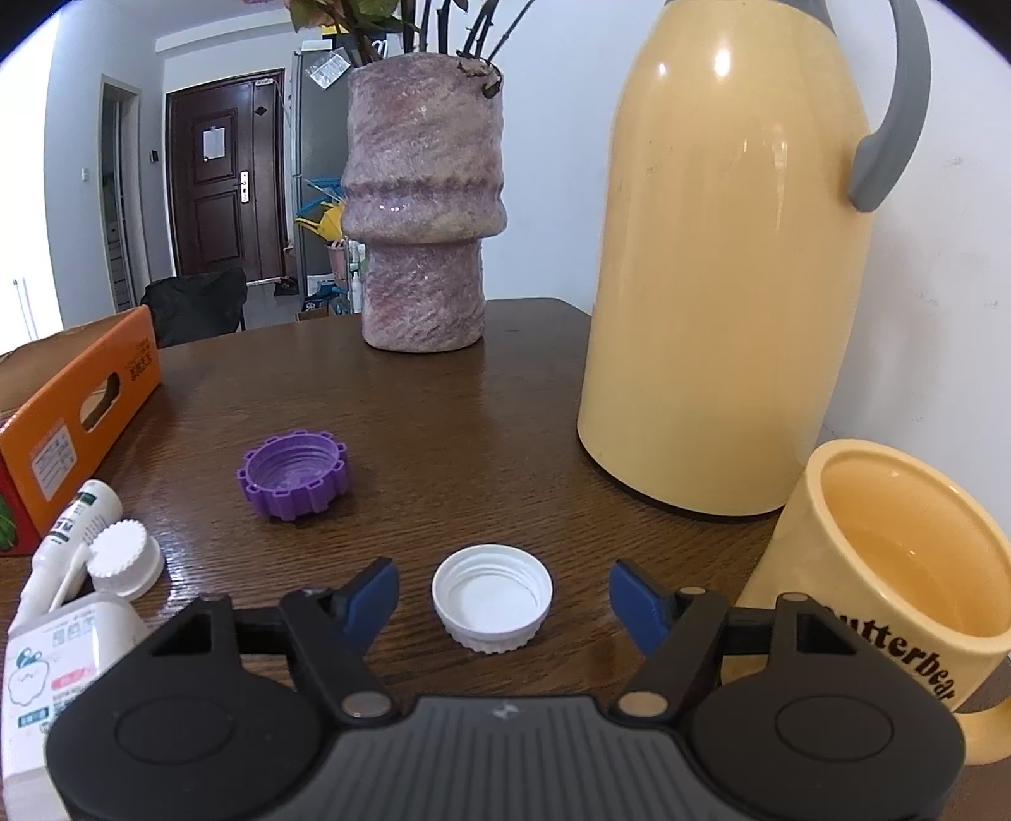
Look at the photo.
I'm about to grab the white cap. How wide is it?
4.1 cm.

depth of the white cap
15.7 cm.

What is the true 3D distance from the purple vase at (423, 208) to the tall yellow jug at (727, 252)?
22.2 cm.

